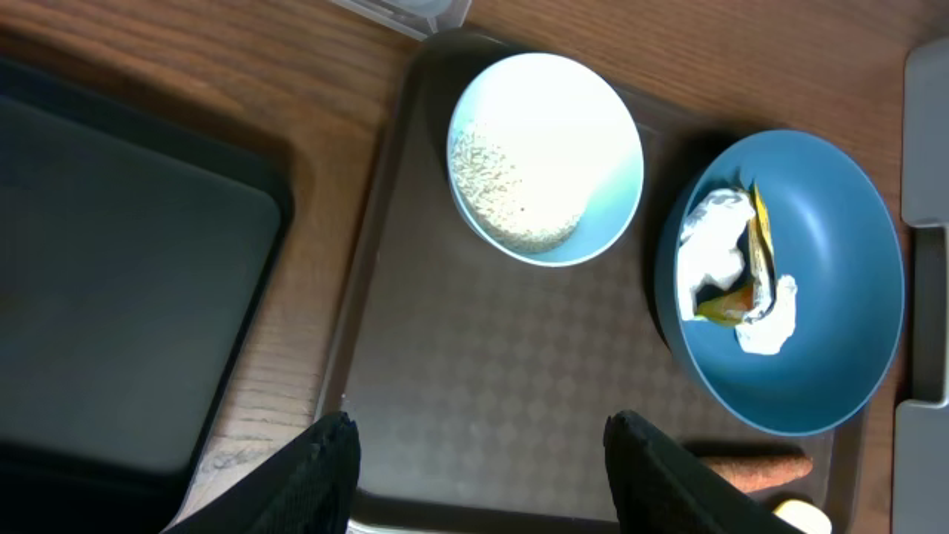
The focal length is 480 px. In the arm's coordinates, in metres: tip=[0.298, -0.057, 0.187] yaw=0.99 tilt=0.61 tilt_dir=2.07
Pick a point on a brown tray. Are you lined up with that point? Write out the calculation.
Brown tray: pixel (496, 349)
Where the gripper would land if it went straight down: (369, 349)
Error right in the picture: about 0.078 m
Error up in the picture: about -0.002 m
Picture right, in the arm's axes = (cos(yaw), sin(yaw)) = (cos(0.99), sin(0.99)) = (0.549, 0.836)
Picture up, in the arm's axes = (-sin(yaw), cos(yaw)) = (-0.836, 0.549)
Move = error right * picture right + error up * picture up = 0.078 * (0.549, 0.836) + (-0.002) * (-0.836, 0.549) = (0.044, 0.064) m
Goal = tip + move = (0.298, -0.057) + (0.044, 0.064) = (0.342, 0.007) m
Length of the move = sqrt(0.044^2 + 0.064^2) = 0.078 m
Lined up (within 0.02 m)? 0.078 >= 0.02, so no
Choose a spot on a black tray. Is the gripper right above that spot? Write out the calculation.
Black tray: pixel (146, 209)
Where the gripper would land if it went straight down: (369, 349)
Error right in the picture: about -0.118 m
Error up in the picture: about 0.074 m
Picture right, in the arm's axes = (cos(yaw), sin(yaw)) = (cos(0.99), sin(0.99)) = (0.549, 0.836)
Picture up, in the arm's axes = (-sin(yaw), cos(yaw)) = (-0.836, 0.549)
Move = error right * picture right + error up * picture up = -0.118 * (0.549, 0.836) + 0.074 * (-0.836, 0.549) = (-0.127, -0.058) m
Goal = tip + move = (0.298, -0.057) + (-0.127, -0.058) = (0.171, -0.115) m
Length of the move = sqrt((-0.127)^2 + (-0.058)^2) = 0.140 m
Lined up (within 0.02 m)? 0.140 >= 0.02, so no
